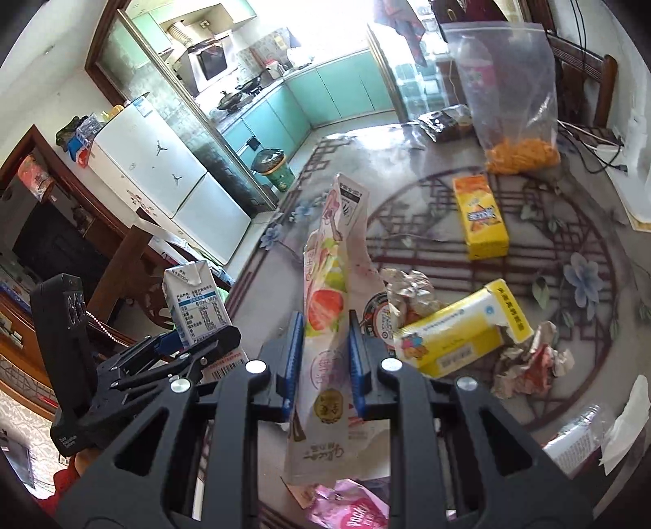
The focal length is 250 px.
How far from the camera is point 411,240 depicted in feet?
1.196

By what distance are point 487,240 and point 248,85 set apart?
2.791m

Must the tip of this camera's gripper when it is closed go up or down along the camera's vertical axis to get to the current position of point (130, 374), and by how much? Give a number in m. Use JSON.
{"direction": "down", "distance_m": 0.061}

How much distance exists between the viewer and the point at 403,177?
0.453 metres

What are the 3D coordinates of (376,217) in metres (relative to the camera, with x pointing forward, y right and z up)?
(0.424, 0.089, 0.064)

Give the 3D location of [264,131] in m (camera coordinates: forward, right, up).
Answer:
(2.185, -0.589, 1.208)

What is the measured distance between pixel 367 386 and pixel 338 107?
2920 millimetres

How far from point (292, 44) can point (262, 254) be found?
10.237 ft

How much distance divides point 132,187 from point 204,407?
6.038ft

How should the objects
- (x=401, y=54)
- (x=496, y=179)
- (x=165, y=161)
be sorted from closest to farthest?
(x=496, y=179) → (x=401, y=54) → (x=165, y=161)

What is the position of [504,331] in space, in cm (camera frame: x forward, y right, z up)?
(19.6, 18.1, -7.7)

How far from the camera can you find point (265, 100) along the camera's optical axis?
2.133 m

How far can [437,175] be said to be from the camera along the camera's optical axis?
1.364 ft

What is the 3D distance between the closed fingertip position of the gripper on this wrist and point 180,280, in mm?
115

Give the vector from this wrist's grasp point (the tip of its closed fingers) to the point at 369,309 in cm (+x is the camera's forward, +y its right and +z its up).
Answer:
(0.7, 2.4, 0.6)

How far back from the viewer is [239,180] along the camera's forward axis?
191.8 centimetres

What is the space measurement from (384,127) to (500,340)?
1.917 feet

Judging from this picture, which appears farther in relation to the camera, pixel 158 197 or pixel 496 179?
pixel 158 197

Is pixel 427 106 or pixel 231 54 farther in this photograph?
pixel 231 54

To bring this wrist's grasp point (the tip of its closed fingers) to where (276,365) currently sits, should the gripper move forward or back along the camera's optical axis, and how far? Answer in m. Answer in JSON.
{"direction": "back", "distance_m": 0.046}

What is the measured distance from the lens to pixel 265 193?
197.8cm

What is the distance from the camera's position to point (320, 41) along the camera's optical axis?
2.120 m

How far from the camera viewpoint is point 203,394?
71mm

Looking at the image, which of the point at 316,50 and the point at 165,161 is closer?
the point at 165,161

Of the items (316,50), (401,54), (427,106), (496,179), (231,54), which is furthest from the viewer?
(316,50)

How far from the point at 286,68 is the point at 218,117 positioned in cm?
112.0

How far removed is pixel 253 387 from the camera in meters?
0.071
